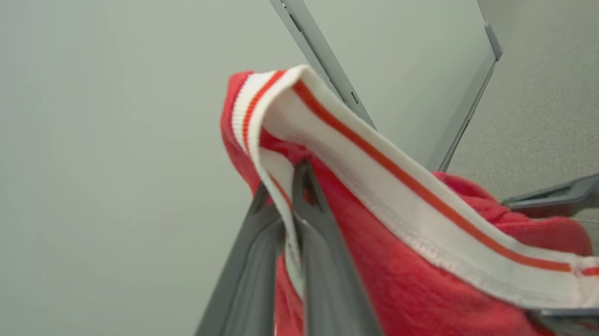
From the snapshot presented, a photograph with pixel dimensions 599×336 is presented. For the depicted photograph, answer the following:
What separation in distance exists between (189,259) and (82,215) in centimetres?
17.5

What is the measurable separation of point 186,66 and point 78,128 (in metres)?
0.18

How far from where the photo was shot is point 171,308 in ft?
1.54

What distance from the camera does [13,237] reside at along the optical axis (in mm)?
333

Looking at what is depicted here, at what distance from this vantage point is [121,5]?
0.39 m

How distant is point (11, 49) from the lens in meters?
0.32

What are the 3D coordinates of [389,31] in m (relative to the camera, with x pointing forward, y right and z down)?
(0.727, 0.227, -0.343)

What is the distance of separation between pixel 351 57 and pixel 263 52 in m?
0.22

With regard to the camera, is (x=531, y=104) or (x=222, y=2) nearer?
(x=222, y=2)

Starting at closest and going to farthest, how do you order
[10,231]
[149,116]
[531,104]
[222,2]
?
[10,231]
[149,116]
[222,2]
[531,104]

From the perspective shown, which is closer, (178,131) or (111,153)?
(111,153)

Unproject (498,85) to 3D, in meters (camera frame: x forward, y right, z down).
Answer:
(0.624, 0.420, -0.174)

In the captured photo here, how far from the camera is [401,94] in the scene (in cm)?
76.6

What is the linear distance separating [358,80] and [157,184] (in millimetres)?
482

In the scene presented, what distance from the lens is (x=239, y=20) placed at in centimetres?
51.7

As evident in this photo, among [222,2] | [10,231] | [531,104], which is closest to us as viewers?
[10,231]

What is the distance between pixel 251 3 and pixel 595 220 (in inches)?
24.36

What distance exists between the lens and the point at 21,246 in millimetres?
339

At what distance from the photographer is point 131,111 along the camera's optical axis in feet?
1.35

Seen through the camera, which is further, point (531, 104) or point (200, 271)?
point (531, 104)

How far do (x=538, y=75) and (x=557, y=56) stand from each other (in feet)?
0.22

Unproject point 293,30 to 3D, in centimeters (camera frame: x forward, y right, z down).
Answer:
(58.4, -0.9, -28.1)

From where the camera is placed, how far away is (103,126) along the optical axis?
391 mm
